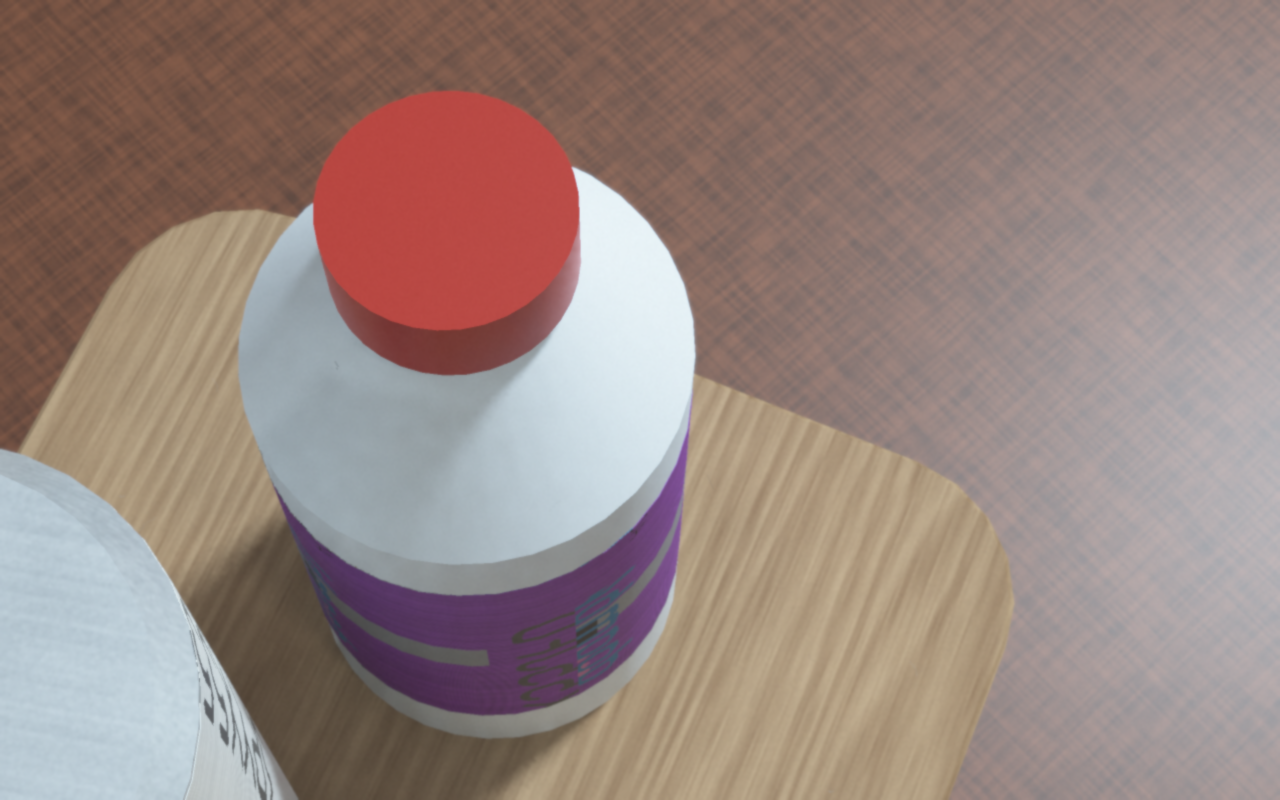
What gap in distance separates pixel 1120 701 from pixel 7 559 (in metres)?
0.331

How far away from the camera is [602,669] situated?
0.353 meters

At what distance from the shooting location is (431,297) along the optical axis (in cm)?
25.7

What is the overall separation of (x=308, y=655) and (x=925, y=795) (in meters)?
0.101

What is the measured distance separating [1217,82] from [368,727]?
317 mm

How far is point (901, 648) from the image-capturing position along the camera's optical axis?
37.7cm

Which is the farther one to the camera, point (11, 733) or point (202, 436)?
point (202, 436)

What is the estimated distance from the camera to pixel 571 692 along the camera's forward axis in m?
0.355

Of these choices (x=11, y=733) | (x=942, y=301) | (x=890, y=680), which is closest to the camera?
(x=11, y=733)

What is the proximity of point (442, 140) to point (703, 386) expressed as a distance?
0.136 m

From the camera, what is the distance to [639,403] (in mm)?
287

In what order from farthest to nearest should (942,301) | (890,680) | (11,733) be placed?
(942,301), (890,680), (11,733)

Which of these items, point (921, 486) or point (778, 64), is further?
point (778, 64)

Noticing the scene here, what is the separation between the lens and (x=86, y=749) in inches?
9.66

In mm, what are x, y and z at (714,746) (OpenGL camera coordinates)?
(12, -55, -370)

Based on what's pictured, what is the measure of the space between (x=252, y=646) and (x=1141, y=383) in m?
0.261

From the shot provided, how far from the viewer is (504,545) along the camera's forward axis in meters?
0.286

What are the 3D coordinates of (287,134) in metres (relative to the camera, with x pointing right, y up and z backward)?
(-0.088, 0.066, -0.580)

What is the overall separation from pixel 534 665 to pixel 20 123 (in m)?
0.303

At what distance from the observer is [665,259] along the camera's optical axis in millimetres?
301

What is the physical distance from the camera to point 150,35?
1.935ft

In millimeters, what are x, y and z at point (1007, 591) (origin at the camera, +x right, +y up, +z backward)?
(60, -31, -380)
